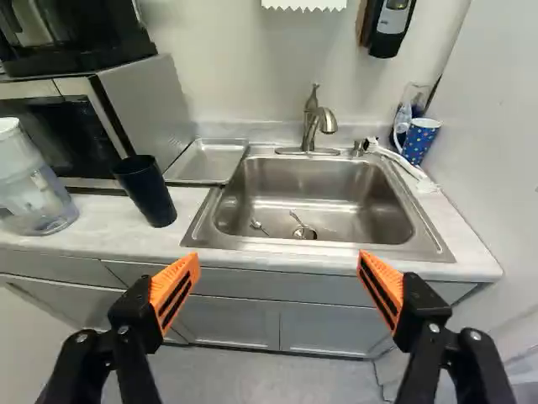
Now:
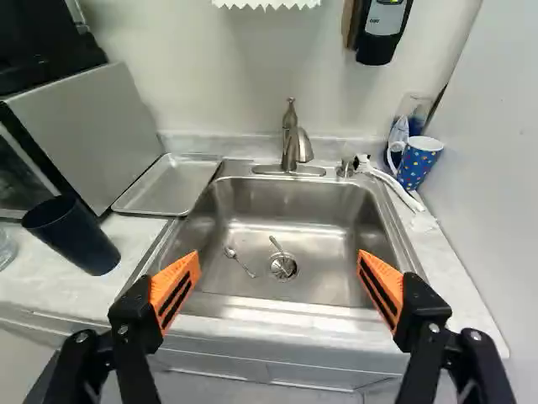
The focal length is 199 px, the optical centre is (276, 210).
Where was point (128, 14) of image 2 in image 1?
[175, 14]
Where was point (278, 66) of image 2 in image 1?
[301, 60]
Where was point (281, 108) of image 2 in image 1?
[302, 96]
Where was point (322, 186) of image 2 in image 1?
[337, 164]
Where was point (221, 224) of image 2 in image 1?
[247, 200]
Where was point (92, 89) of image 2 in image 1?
[152, 74]
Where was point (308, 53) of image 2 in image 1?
[326, 49]
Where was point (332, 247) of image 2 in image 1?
[346, 220]
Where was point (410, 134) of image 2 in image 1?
[413, 116]
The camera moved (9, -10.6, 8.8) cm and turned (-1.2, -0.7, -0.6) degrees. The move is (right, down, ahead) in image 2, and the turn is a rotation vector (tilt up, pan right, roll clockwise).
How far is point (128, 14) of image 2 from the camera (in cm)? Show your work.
In image 1: (175, 14)
Lens distortion: too large to triangulate
Depth by eye ~ 49.4 cm
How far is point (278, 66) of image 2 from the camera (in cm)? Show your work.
In image 1: (301, 60)
Lens distortion: small
With the camera's turn undone = (301, 60) rotated by (1.2, 0.7, 0.6) degrees = (306, 53)
Parallax in x = 306 - 278 = 28 px
Pixels from centre = 306 - 276 = 30 px
Depth = (focal length * move right - pixels from centre * move ahead) / parallax = (199 * 9 - 30 * 8.8) / 28 = (1791 - 264) / 28 = 1527 / 28 = 54.5 cm
